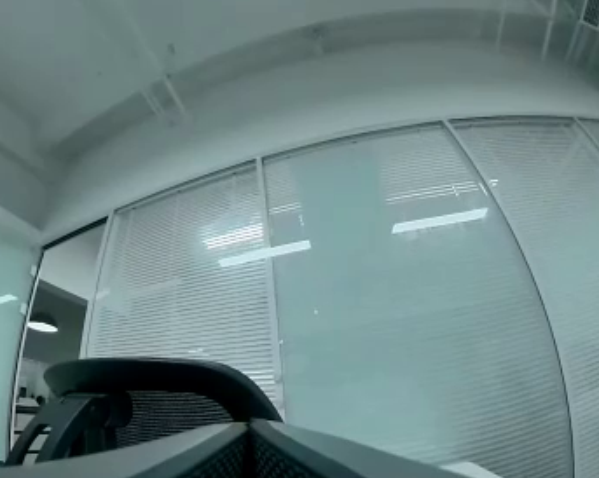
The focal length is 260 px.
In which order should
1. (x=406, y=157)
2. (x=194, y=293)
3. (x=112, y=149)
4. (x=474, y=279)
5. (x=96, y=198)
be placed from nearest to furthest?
(x=474, y=279)
(x=194, y=293)
(x=406, y=157)
(x=96, y=198)
(x=112, y=149)

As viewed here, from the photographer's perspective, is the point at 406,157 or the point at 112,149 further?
the point at 112,149

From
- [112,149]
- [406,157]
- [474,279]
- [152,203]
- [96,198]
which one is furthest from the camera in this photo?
[112,149]

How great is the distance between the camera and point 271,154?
1.50 metres

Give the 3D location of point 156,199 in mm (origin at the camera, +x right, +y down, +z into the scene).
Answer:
(-902, -285, 1561)

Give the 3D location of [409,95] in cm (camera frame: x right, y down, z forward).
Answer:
(69.6, -90.9, 160.3)

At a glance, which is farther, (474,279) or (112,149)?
(112,149)

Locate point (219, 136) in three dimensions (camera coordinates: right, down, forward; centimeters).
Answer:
(-51.3, -70.1, 171.6)

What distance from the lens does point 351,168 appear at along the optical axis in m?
1.35

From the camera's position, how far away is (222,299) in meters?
1.10

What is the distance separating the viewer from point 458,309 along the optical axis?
0.92 metres

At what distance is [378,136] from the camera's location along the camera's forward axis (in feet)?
4.74

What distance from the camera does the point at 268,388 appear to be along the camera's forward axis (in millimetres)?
867

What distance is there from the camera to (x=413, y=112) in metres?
1.51

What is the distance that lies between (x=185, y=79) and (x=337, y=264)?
6.891 ft

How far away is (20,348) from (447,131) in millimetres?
3149

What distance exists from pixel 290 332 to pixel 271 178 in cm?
82.2

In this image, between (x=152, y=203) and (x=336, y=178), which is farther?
(x=152, y=203)

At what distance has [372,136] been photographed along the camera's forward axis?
1450 millimetres

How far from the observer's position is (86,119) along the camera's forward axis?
6.188ft

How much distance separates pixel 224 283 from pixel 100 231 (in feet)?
4.09

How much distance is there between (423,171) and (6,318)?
2.83m

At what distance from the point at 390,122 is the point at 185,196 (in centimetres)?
123.3
